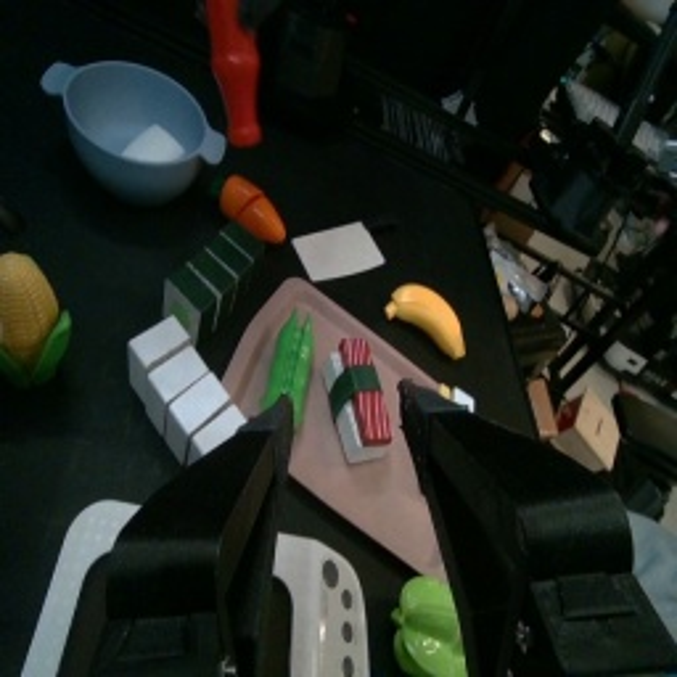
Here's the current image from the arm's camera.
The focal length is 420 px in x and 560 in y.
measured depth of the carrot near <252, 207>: 41.0 centimetres.
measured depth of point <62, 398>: 28.0 centimetres.
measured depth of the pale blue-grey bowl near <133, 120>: 42.7 centimetres.
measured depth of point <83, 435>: 27.4 centimetres.
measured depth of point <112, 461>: 27.2 centimetres.
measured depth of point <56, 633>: 20.6 centimetres.
